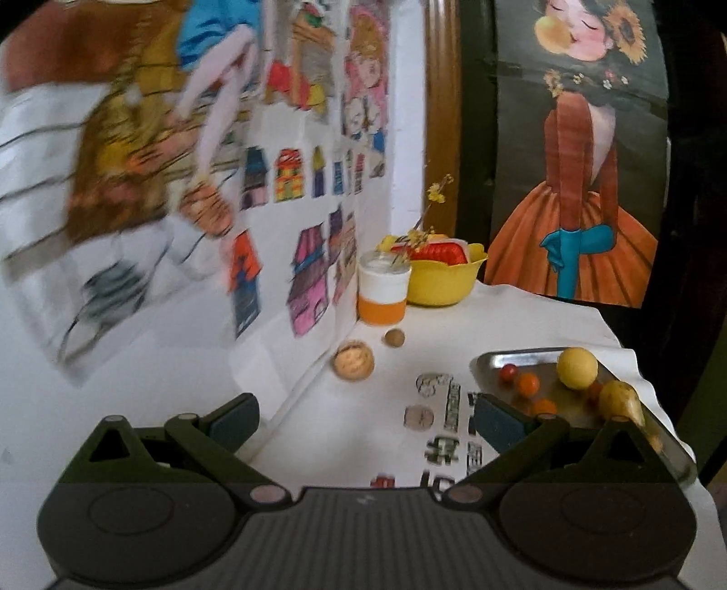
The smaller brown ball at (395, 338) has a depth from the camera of 48 centimetres.
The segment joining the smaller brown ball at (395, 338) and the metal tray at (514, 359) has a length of 18 centimetres.
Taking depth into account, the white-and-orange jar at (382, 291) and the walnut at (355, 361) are 16 centimetres apart.
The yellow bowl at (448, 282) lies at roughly 57 centimetres from the camera.
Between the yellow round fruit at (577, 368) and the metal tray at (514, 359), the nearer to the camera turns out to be the yellow round fruit.
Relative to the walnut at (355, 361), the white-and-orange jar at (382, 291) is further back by 13 centimetres.
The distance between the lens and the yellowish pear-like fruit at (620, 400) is 29 centimetres.
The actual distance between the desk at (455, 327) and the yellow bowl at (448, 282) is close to 8 centimetres.
